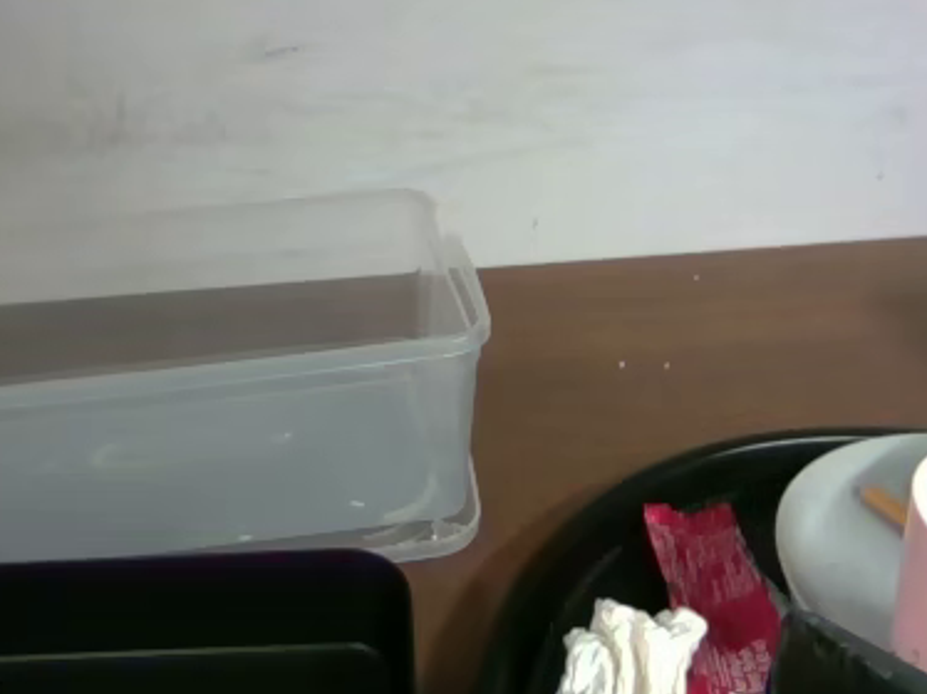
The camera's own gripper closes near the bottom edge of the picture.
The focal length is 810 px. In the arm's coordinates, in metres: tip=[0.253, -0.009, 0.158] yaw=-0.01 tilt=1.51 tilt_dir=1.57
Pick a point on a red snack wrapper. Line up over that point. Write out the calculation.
Red snack wrapper: pixel (700, 551)
Spot straight below the gripper: below the picture
Offset right in the picture: about 0.119 m
Offset up in the picture: about 0.186 m
Picture right, in the arm's axes = (cos(yaw), sin(yaw)) = (cos(-0.01), sin(-0.01)) = (1.000, -0.010)
Picture up, in the arm's axes = (-sin(yaw), cos(yaw)) = (0.010, 1.000)
Move = offset right * picture right + offset up * picture up = 0.119 * (1.000, -0.010) + 0.186 * (0.010, 1.000) = (0.121, 0.185) m
Goal = tip + move = (0.253, -0.009) + (0.121, 0.185) = (0.374, 0.176) m
Distance to move = sqrt(0.121^2 + 0.185^2) = 0.221 m
Lined up to begin with (within 0.02 m)? 0.221 >= 0.02, so no
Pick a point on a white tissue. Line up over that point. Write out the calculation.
White tissue: pixel (628, 658)
Spot straight below the gripper: below the picture
Offset right in the picture: about 0.075 m
Offset up in the picture: about 0.126 m
Picture right, in the arm's axes = (cos(yaw), sin(yaw)) = (cos(-0.01), sin(-0.01)) = (1.000, -0.010)
Picture up, in the arm's axes = (-sin(yaw), cos(yaw)) = (0.010, 1.000)
Move = offset right * picture right + offset up * picture up = 0.075 * (1.000, -0.010) + 0.126 * (0.010, 1.000) = (0.076, 0.125) m
Goal = tip + move = (0.253, -0.009) + (0.076, 0.125) = (0.329, 0.116) m
Distance to move = sqrt(0.076^2 + 0.125^2) = 0.146 m
Lined up to begin with (within 0.02 m)? 0.146 >= 0.02, so no
